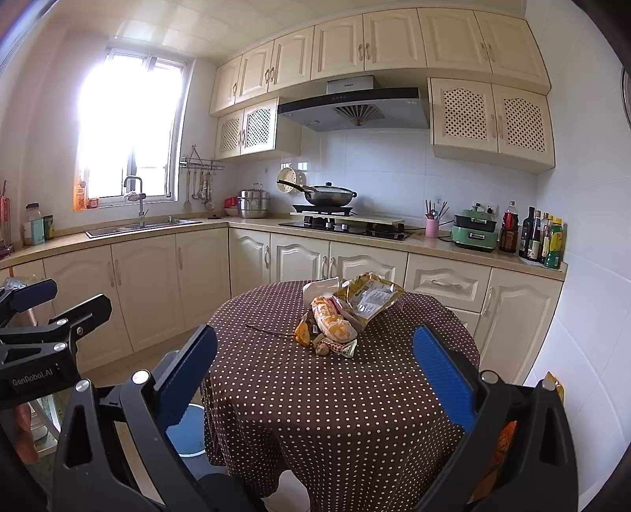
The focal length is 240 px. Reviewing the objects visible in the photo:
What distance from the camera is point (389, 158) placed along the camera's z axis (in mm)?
1550

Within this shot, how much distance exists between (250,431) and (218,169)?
7.466 feet

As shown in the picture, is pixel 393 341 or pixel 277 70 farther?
pixel 277 70

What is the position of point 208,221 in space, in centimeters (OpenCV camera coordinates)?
(-74.7, -25.6, 161.3)

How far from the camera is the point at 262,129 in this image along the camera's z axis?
1708 mm

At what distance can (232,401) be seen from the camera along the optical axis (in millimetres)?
274

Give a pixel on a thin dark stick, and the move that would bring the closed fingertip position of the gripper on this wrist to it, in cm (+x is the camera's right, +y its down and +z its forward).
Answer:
(267, 331), offset (-8.9, 10.5, 31.9)

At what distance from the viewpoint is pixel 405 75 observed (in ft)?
3.446

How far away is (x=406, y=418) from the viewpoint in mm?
246

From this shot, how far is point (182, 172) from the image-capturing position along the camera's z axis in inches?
70.24

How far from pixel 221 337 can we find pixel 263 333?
8.2 centimetres

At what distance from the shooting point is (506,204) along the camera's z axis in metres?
1.168

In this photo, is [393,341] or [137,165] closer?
[393,341]

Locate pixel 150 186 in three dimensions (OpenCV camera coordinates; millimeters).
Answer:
(-1392, -605, 1674)

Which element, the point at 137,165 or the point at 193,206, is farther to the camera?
the point at 193,206

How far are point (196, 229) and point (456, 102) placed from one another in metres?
1.755

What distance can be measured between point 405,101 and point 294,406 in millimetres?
1349

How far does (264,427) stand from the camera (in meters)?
0.253
